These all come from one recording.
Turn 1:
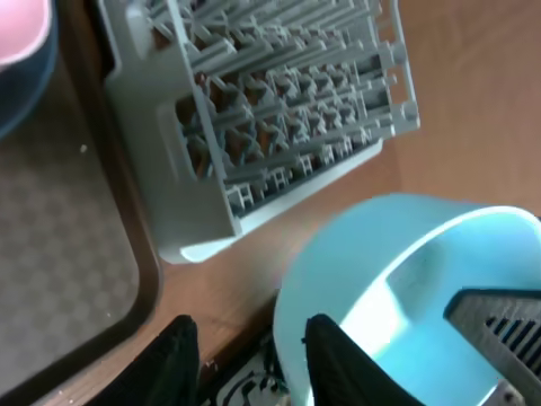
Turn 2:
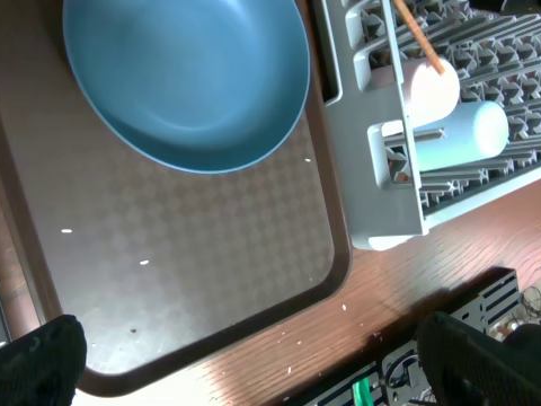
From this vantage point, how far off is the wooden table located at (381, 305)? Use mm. 456 millimeters
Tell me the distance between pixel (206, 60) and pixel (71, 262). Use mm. 210 millimeters
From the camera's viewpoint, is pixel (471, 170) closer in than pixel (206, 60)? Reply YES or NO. NO
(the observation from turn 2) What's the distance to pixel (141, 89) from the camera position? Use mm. 302 millimeters
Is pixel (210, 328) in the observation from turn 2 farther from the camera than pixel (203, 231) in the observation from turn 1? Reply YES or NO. YES
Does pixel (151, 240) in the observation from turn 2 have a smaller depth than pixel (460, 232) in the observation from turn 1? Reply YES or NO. NO
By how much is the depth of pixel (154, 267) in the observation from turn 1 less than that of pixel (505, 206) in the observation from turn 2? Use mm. 285 millimeters
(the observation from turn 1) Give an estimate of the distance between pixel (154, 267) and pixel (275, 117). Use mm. 240 millimeters
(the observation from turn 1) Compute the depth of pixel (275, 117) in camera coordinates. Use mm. 452 millimeters
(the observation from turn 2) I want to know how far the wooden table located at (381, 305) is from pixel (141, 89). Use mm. 363 millimeters
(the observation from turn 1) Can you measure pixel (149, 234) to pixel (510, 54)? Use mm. 681 millimeters
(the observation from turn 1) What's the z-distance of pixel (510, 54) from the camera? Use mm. 650 millimeters
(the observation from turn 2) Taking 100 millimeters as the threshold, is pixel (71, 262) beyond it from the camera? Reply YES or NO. YES
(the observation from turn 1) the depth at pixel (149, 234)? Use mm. 303 millimeters
